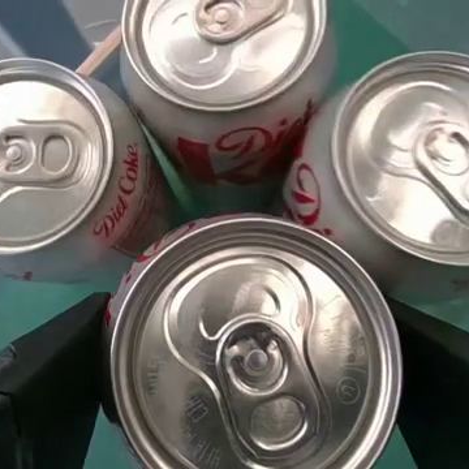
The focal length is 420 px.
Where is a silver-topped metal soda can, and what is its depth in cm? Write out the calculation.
Pixel: (255, 358)
Edges: (111, 342), (398, 340)
Size in the image = √((398 − 111)² + (342 − 340)²) = 287 px
Actual size ≈ 5.5 cm
Depth = focal length × actual size ÷ size in the image = 420 × 5.5 ÷ 287 = 8.0 cm
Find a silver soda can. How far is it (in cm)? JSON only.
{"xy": [44, 193], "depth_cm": 10.6}
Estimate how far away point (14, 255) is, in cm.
10.4
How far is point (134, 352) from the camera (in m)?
0.082
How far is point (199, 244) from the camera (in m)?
0.084
